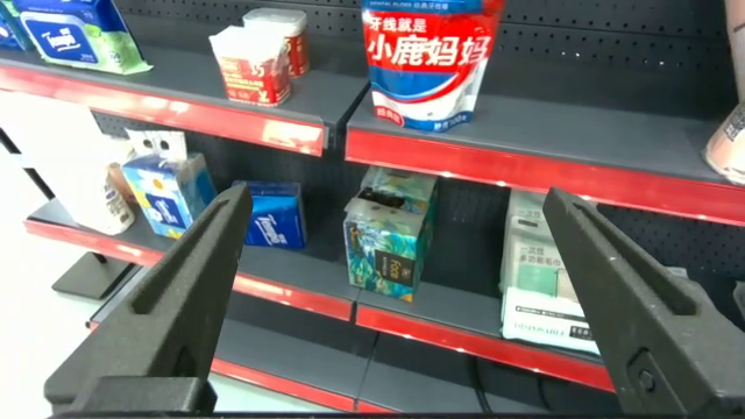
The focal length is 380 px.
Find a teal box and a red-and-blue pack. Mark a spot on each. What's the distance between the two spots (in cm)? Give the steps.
Teal box: pixel (171, 186), depth ≈ 70.9 cm
Red-and-blue pack: pixel (431, 36), depth ≈ 40.7 cm
Offset in the image plane ≈ 45.9 cm
Depth offset = 70.9 - 40.7 = 30.2 cm
Total distance = √(offset in the image plane² + depth offset²) = √(45.9² + 30.2²) = 54.9 cm
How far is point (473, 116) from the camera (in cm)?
48.9
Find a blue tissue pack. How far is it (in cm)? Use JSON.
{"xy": [275, 231], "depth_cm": 78.1}
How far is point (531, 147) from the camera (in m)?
0.43
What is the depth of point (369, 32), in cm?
41.3
